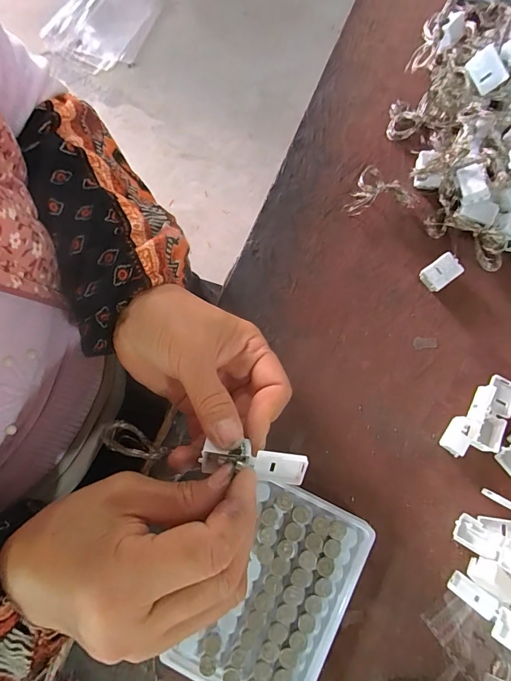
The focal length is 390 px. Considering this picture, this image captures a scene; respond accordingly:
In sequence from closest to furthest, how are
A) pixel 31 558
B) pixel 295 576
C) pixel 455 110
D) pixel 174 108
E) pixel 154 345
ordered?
pixel 31 558 → pixel 154 345 → pixel 295 576 → pixel 455 110 → pixel 174 108

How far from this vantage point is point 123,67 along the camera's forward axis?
4.004 feet

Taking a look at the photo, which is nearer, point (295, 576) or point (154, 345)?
point (154, 345)

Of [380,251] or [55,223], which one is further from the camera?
[380,251]

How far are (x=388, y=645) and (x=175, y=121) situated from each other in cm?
130.2

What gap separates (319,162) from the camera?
1.070ft

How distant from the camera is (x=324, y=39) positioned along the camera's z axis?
3.915ft

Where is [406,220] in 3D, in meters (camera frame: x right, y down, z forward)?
(0.122, -0.097, 0.311)

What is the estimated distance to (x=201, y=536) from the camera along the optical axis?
0.160 metres

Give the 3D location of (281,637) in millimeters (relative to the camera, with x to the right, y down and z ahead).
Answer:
(16, 187, 243)

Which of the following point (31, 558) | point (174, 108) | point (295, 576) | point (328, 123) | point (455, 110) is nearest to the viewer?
point (31, 558)

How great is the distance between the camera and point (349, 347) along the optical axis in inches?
11.75

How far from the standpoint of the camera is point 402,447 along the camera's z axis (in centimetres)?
28.4

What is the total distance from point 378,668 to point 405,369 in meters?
0.204

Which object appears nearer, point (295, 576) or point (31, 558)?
point (31, 558)

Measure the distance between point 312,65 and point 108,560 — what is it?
1419mm

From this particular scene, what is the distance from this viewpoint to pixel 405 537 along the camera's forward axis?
27.2 cm

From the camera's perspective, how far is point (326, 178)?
0.324 m

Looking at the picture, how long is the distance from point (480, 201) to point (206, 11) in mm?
1455

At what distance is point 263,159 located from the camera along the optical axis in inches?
45.66

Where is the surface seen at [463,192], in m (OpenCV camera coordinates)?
(0.157, -0.112, 0.290)

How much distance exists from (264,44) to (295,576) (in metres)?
1.479

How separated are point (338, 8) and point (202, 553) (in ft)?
4.985
